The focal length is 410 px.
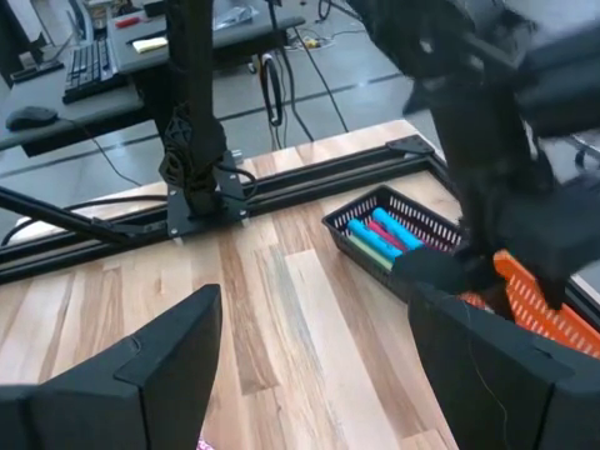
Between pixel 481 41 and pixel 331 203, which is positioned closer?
pixel 481 41

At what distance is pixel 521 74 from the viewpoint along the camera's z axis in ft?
0.835

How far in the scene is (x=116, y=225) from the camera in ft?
1.991

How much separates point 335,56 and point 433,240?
3318 mm

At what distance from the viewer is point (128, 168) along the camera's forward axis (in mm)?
2487

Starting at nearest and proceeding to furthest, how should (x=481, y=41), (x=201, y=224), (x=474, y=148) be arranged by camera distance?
(x=481, y=41), (x=474, y=148), (x=201, y=224)

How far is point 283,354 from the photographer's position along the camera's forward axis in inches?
17.65

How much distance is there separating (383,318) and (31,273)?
1.713ft

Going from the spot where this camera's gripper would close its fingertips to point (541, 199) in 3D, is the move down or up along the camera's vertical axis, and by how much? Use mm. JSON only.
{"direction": "up", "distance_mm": 36}

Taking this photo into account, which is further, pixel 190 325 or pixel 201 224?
pixel 201 224

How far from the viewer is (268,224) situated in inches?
24.42

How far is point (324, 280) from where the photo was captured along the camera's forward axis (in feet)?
1.711

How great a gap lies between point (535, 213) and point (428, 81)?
0.365ft

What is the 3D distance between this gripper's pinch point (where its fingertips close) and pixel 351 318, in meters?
0.379

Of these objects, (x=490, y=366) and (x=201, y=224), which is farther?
(x=201, y=224)

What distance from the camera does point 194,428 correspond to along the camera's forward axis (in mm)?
82

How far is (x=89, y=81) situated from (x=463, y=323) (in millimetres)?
1118

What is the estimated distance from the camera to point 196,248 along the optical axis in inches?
23.62

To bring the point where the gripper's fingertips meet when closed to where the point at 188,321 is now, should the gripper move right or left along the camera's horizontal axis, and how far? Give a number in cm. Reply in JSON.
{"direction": "left", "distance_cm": 2.7}

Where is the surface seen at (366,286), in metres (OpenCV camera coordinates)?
(0.082, 0.076, 0.507)

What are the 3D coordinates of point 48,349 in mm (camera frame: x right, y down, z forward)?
(-319, 157, 490)

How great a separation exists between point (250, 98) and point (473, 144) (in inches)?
116.00

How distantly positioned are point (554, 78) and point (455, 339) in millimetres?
224

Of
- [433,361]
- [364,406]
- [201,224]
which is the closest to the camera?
[433,361]

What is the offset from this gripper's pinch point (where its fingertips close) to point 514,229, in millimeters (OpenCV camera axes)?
(141, -16, 173)

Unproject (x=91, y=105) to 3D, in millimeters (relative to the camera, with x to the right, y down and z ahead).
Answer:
(-491, -282, 925)

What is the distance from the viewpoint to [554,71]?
24.3 centimetres
